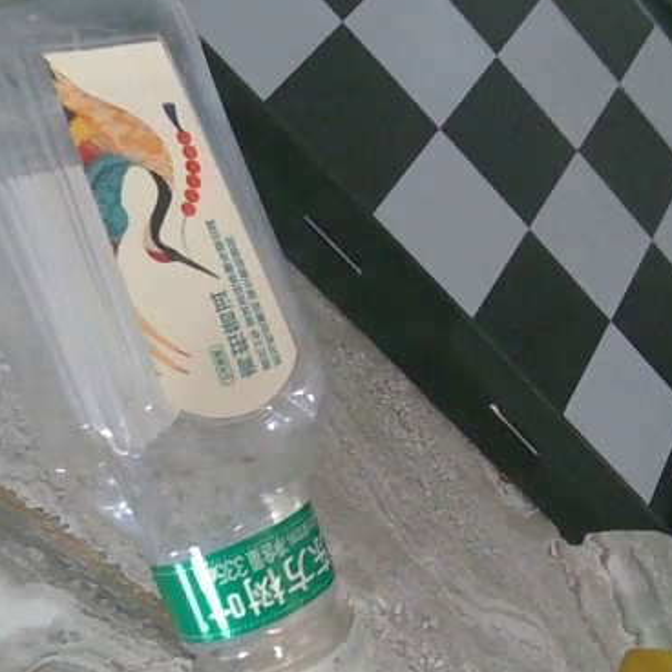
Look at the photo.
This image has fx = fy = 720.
1. Is the green label wider than a width of 8 millimetres?
Yep.
2. To get the green label to the horizontal middle of the wrist-camera image, which way does it need to be moved sideways?
right
